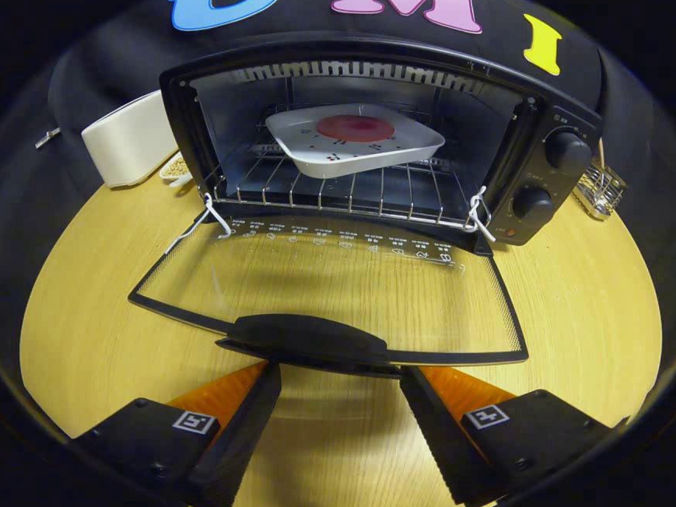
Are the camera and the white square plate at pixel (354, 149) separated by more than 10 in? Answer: no
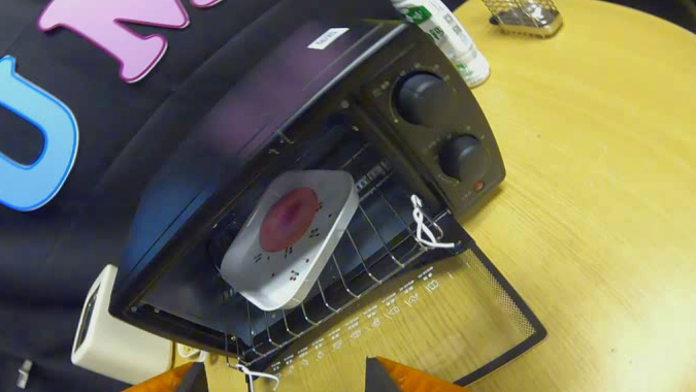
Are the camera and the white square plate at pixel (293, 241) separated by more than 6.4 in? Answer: yes
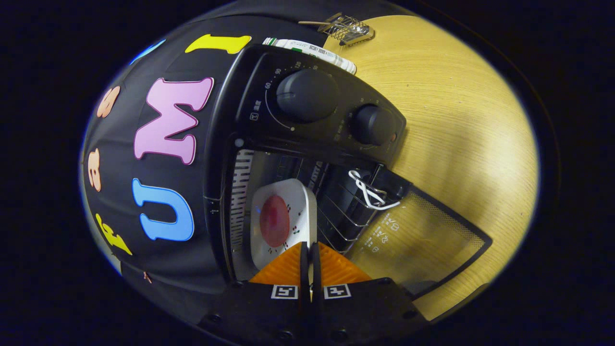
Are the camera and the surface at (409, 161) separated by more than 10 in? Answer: no
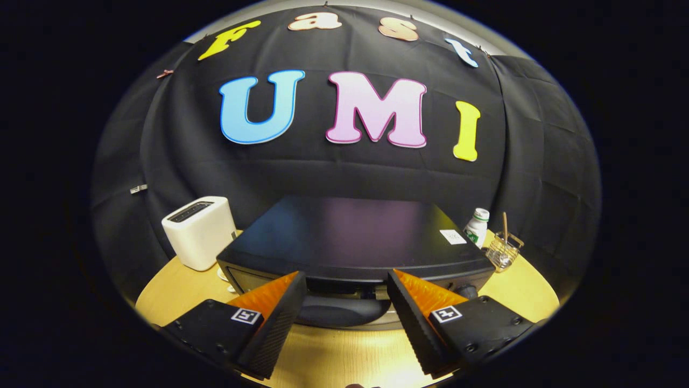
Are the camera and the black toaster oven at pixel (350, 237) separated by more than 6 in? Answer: yes
